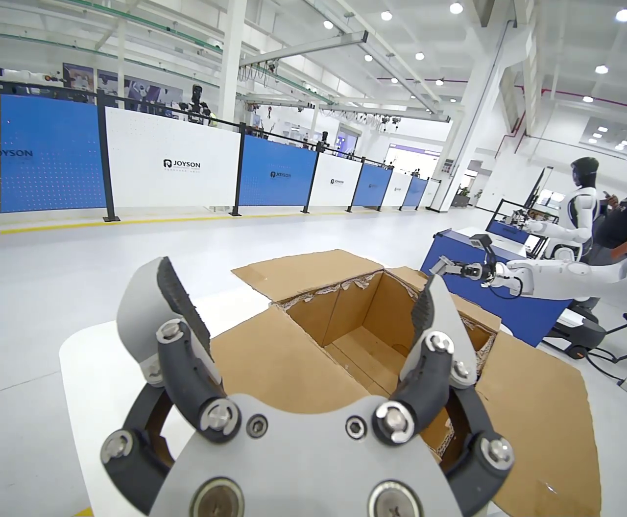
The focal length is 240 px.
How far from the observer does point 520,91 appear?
7430mm

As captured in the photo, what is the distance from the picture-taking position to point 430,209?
8186 millimetres

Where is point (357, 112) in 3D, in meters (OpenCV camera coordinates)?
(1.793, -5.175, 7.821)

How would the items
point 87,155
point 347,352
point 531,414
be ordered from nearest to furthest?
point 531,414
point 347,352
point 87,155

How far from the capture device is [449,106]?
7001mm

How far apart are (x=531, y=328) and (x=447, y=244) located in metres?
0.538

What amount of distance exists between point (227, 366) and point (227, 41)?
11.811 feet

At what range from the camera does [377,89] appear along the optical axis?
817.1 cm

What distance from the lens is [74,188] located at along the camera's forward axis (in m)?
2.002

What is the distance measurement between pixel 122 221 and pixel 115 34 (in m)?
8.131

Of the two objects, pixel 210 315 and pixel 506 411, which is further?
pixel 210 315

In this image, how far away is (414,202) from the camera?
7449 millimetres

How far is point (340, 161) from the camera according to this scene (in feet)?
14.103

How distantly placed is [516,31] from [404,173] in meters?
4.450

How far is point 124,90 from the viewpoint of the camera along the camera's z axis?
6.742 metres

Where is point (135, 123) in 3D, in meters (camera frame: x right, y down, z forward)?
(-1.591, -1.326, 2.096)

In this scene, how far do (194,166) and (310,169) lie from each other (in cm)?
191.5

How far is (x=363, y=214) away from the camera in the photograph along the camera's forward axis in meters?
5.437

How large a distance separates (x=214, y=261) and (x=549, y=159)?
38.575 ft

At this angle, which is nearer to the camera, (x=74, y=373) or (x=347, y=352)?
(x=74, y=373)

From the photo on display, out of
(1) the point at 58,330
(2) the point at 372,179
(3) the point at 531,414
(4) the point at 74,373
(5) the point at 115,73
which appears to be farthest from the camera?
(5) the point at 115,73

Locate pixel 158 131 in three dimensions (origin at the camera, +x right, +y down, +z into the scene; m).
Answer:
(-1.458, -1.328, 2.251)

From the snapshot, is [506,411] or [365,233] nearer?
[506,411]
